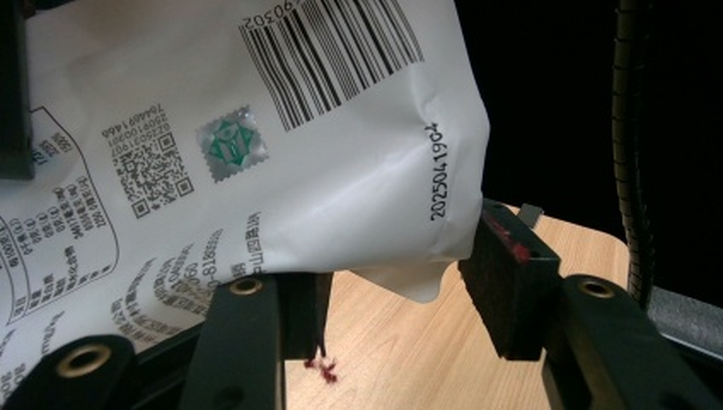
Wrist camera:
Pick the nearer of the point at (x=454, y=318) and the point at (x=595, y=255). Of the point at (x=454, y=318) and the point at (x=595, y=255), the camera is closer to the point at (x=454, y=318).
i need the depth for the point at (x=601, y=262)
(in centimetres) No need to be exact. The depth at the point at (x=601, y=262) is 32 cm.
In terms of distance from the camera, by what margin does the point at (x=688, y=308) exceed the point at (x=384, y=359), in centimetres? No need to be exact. The additional distance from the camera to the point at (x=688, y=308), beyond the point at (x=384, y=359), is 78 cm.
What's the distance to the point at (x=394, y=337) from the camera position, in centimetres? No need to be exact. The point at (x=394, y=337) has a depth from the camera of 26 cm.
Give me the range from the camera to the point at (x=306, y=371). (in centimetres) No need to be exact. By my estimate, the point at (x=306, y=371) is 23 cm from the camera.
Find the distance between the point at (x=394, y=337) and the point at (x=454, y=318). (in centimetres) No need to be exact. The straight-line distance between the point at (x=394, y=337) and the point at (x=454, y=318) is 5 cm.
